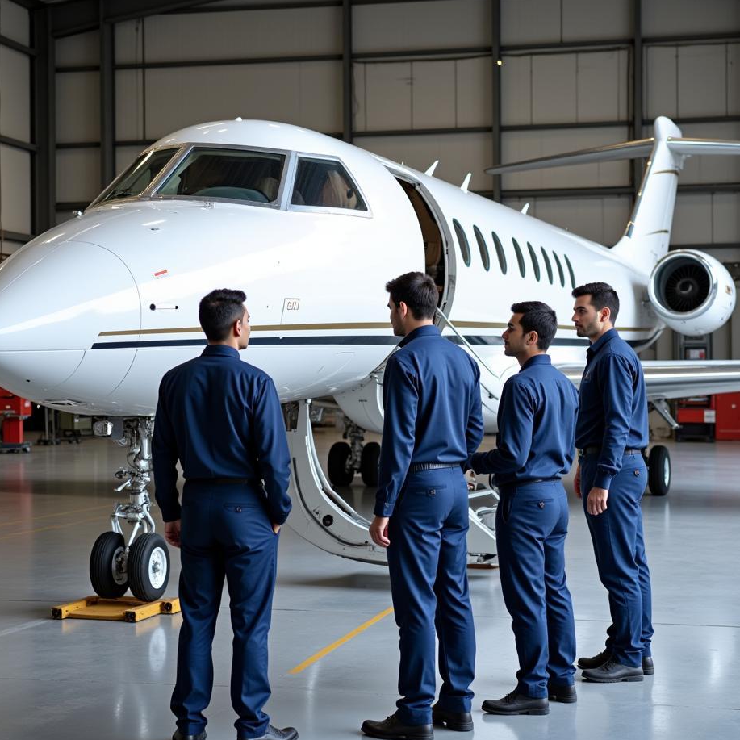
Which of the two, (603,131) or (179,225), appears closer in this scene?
(179,225)

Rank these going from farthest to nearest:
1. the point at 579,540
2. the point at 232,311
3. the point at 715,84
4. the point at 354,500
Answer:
the point at 715,84
the point at 354,500
the point at 579,540
the point at 232,311

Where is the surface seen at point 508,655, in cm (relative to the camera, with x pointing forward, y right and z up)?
(593, 74, -153)

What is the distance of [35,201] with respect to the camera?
3289 cm

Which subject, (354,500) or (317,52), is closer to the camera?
(354,500)

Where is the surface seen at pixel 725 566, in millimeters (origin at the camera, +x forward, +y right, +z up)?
(8741, 2785, -1545)

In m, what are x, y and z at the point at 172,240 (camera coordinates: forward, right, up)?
(6.74, -1.20, 0.79)

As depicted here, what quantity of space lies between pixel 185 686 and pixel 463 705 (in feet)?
3.84

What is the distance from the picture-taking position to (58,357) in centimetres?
613

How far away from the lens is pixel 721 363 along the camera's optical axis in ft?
44.8

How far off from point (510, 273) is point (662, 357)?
19.8 m

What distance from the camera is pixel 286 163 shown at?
313 inches

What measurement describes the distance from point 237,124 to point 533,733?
515 centimetres

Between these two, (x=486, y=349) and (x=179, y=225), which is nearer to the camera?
(x=179, y=225)

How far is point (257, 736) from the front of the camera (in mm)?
4361

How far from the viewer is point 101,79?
31.9m

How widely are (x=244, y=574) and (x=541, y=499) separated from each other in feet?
4.63

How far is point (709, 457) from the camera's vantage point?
21.8 m

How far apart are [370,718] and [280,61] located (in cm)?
2832

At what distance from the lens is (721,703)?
16.6 ft

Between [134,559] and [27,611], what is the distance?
81cm

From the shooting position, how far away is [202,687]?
4357mm

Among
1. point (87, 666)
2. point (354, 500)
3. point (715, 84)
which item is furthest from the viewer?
point (715, 84)
